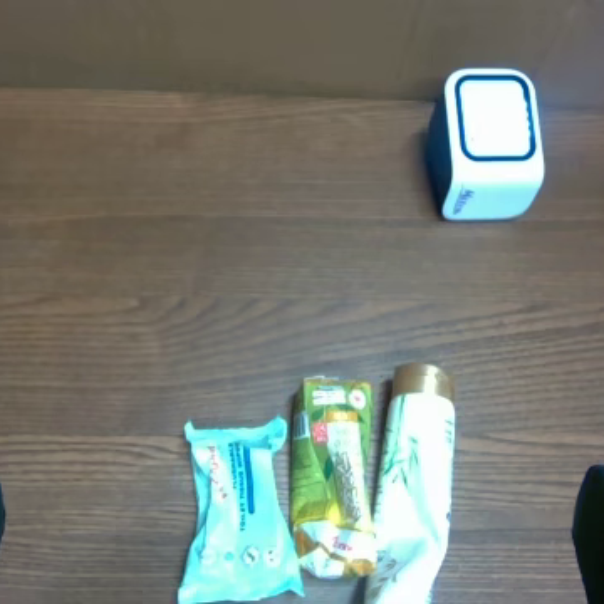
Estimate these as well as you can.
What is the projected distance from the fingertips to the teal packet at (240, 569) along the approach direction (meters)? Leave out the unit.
0.179
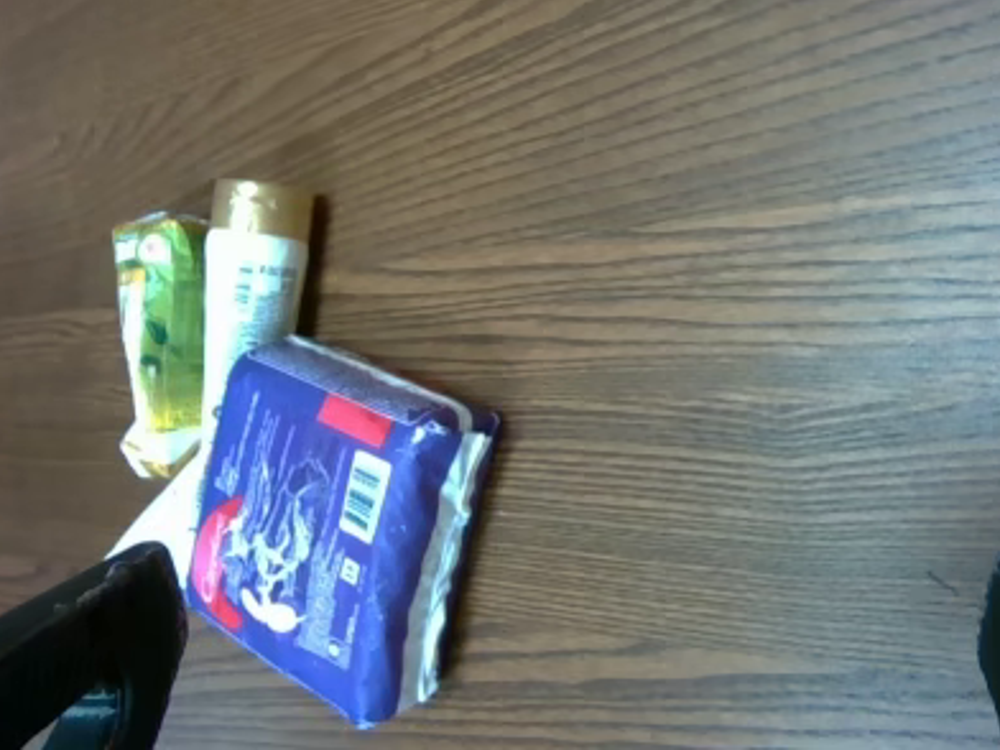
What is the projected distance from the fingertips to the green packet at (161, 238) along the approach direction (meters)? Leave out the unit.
0.323
